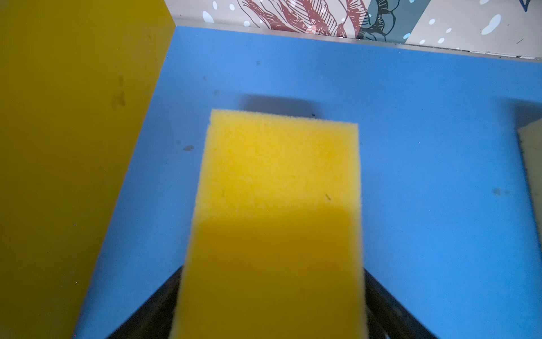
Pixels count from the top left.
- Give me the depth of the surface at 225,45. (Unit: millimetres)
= 139
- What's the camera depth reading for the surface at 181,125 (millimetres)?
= 122
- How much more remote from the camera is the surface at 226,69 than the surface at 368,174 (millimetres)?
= 21
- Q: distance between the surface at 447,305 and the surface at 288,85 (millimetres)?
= 142
